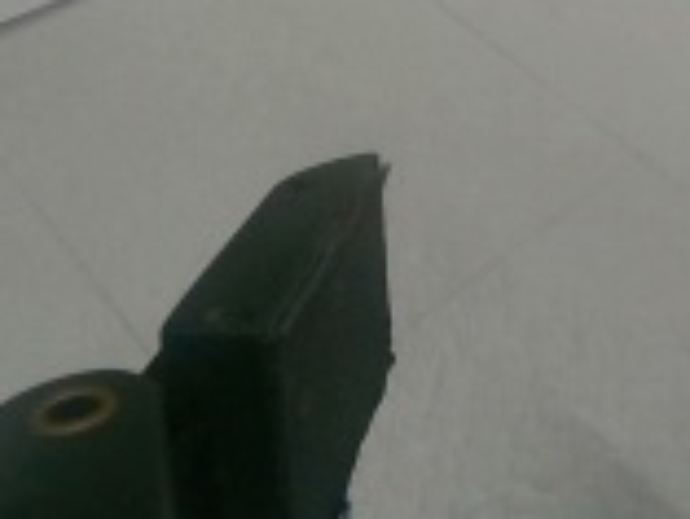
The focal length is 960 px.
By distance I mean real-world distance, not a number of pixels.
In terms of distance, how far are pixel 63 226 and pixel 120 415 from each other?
0.120 metres

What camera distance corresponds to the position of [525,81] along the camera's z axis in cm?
19.5

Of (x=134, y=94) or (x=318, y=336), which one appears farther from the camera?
(x=134, y=94)

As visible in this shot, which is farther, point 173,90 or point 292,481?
point 173,90

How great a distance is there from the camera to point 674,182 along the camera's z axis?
175mm

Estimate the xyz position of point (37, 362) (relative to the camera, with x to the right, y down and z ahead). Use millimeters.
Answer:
(-47, 16, 168)

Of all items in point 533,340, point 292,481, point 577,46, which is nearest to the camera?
point 292,481

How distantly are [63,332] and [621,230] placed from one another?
0.314ft

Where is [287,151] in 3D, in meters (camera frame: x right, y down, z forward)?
(-0.010, -0.021, 0.189)

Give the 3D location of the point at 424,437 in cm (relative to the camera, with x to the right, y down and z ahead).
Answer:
(1.3, 2.7, 15.1)

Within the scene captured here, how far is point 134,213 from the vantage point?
0.605ft

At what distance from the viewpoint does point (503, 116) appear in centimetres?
18.9

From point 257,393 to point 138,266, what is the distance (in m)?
0.111

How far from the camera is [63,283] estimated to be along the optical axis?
0.176 metres

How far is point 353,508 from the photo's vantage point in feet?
0.480

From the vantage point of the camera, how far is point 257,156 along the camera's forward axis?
0.190 meters

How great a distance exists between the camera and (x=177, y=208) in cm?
18.4

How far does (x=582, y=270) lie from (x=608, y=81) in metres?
0.049

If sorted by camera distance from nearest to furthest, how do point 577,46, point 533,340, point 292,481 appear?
point 292,481
point 533,340
point 577,46

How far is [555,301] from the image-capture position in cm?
16.3

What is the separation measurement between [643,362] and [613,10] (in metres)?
0.091

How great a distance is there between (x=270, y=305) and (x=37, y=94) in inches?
5.81

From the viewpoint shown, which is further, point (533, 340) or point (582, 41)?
point (582, 41)
